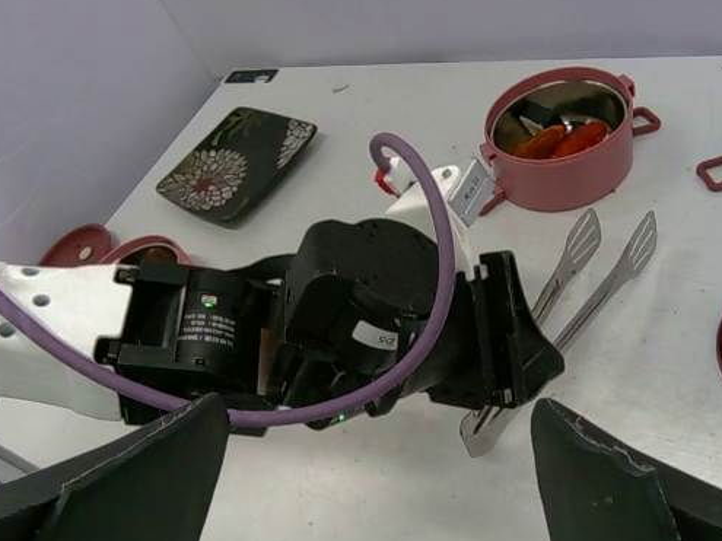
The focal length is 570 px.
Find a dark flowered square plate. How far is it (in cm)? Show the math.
Location: (237, 165)
Edge pixels: (189, 212), (285, 116)
Span in pixels = √((285 − 189)² + (212 − 116)²) = 136 px
Physical span ≈ 19.6 cm
Distance from the camera = focal length × physical span ÷ span in pixels = 570 × 19.6 ÷ 136 = 82.1 cm
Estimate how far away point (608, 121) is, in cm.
58.3
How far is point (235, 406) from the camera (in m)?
0.27
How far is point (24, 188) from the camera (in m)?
0.80
